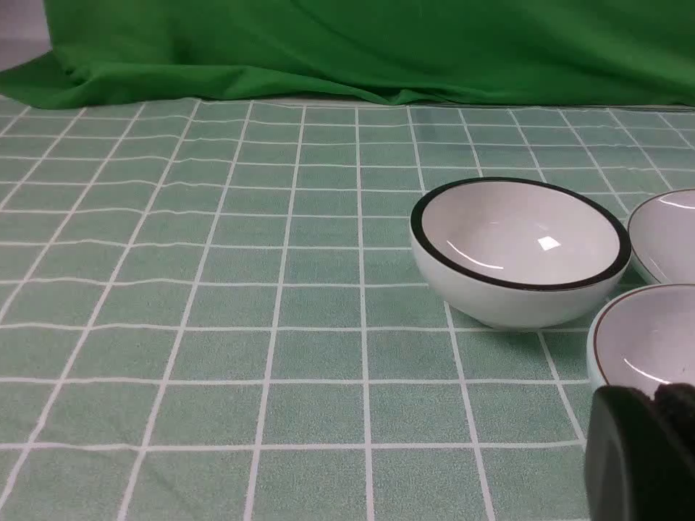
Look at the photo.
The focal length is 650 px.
Distance of the surface at x=6, y=60 from the lens, in cm?
around 66.8 cm
does the camera sit more than 100 cm from the surface at x=295, y=140
Write 1 for yes and 0 for no.
0
I'd like to know the distance between the surface at x=420, y=98 and the surface at x=544, y=175. Report lengths in cm.
around 16.6 cm
What's the distance to the surface at x=551, y=140 from the camera position, in cm?
around 55.3 cm
Report the depth value at the surface at x=420, y=98. Report lengths in cm.
around 61.5 cm
what is distance of the surface at x=2, y=465 to the camera
Report lengths in cm.
around 27.5 cm
Which has the larger distance to the camera, the surface at x=491, y=454 or the surface at x=544, y=175?
the surface at x=544, y=175
